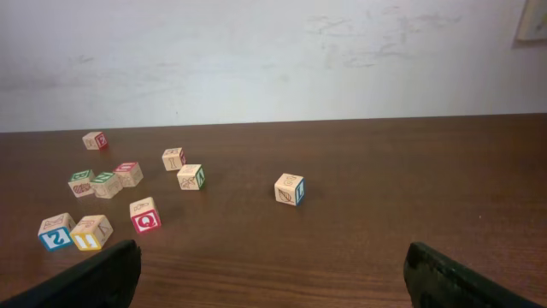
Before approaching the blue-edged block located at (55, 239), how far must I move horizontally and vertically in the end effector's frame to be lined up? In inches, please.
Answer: It's 10.7 inches left and 6.7 inches down.
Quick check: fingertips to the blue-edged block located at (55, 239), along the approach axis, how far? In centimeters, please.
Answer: Around 19.5 centimeters to go.
